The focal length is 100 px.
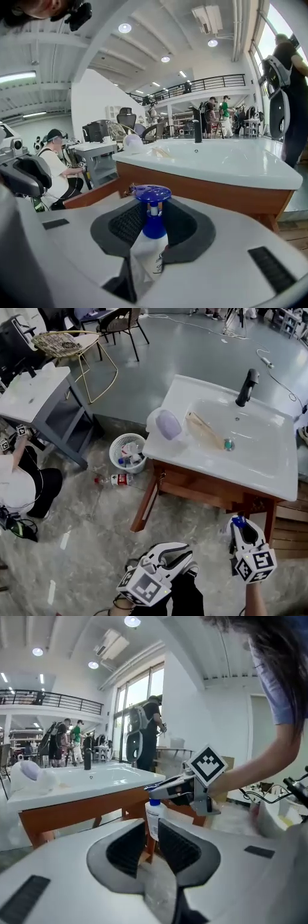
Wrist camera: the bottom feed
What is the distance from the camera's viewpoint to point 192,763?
0.20 meters

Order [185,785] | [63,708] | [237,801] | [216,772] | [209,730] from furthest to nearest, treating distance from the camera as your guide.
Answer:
1. [63,708]
2. [209,730]
3. [237,801]
4. [185,785]
5. [216,772]

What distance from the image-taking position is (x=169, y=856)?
8.0 centimetres

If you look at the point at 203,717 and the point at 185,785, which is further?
the point at 203,717

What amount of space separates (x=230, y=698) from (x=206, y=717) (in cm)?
74.6

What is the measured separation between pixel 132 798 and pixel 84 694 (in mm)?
7190

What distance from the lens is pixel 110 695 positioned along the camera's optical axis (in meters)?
4.72

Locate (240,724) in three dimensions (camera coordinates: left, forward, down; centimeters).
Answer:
(-188.0, 169.4, -97.1)

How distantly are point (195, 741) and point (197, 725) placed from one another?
0.41 meters

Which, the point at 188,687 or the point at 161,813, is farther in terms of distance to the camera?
the point at 188,687

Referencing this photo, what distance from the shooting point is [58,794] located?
0.621 feet

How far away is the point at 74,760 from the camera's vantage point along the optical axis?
104.24 inches

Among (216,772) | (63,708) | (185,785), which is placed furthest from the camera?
(63,708)

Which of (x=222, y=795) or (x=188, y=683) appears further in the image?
(x=188, y=683)

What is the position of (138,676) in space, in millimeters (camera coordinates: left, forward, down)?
(721, 3690, -4502)

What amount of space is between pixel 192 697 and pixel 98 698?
5.84 metres

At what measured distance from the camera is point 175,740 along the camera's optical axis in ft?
6.90

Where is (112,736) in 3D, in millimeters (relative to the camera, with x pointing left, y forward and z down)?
(2304, 5132, -1878)

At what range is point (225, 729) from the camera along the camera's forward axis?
1.92m

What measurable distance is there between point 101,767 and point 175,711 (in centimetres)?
275.3

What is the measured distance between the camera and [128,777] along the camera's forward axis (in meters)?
0.57

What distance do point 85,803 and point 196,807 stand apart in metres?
0.30

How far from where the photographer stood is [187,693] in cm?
228.8
